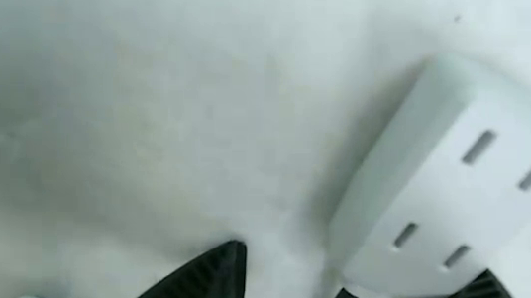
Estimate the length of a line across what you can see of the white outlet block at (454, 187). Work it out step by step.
Real size ≈ 5.6 cm
Opposite edges: (385, 292), (521, 88)
Apparent size = √((521 − 385)² + (292 − 88)²) = 245 px
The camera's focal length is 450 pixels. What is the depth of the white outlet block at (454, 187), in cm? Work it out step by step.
Depth = focal length × real size / apparent size = 450 × 5.6 / 245 = 10.3 cm
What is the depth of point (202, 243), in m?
0.133
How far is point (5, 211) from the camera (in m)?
0.131
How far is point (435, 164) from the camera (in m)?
0.096
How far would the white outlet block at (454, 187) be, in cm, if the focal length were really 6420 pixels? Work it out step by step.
Depth = focal length × real size / apparent size = 6420 × 5.6 / 245 = 146.7 cm
